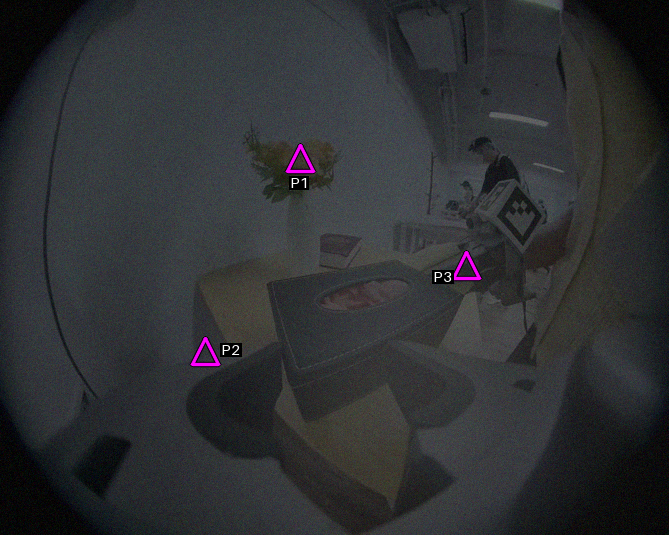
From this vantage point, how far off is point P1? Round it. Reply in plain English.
Roughly 25 centimeters.
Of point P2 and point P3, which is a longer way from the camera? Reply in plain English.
The more distant is point P2.
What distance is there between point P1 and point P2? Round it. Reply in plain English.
They're about 62 centimeters apart.
